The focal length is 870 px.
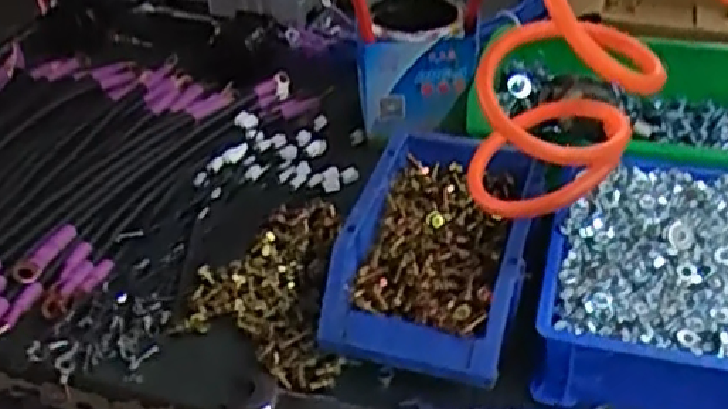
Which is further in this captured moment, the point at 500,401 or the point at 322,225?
the point at 322,225

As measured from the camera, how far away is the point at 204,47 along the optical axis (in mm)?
812

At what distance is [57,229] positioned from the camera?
0.638 meters

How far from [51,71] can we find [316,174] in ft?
1.038

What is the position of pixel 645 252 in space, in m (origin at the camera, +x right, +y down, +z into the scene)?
(0.176, 0.030, 0.544)

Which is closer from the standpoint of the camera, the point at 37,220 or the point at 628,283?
the point at 628,283

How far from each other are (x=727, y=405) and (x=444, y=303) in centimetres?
17.1

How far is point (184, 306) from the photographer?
1.946 ft

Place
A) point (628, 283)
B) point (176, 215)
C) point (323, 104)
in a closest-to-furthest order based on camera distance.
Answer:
point (628, 283) → point (176, 215) → point (323, 104)

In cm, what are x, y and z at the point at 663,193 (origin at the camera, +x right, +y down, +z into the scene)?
(20.3, -0.8, 59.3)

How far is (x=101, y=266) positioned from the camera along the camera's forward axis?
620 mm

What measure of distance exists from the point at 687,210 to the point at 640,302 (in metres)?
0.102

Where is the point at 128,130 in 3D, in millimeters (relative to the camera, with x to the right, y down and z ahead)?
(-204, -64, 749)

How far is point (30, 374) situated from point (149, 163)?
22.6cm

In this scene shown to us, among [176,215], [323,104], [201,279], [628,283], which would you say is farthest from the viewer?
[323,104]

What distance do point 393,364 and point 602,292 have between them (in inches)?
5.23

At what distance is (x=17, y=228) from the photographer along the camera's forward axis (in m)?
0.634

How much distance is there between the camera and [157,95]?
30.91 inches

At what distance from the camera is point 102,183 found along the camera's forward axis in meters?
0.695

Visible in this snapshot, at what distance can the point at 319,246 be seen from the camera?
63.5cm

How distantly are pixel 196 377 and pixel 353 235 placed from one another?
136 millimetres

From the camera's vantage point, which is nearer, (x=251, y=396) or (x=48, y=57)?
(x=251, y=396)

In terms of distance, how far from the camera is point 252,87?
79.9 cm
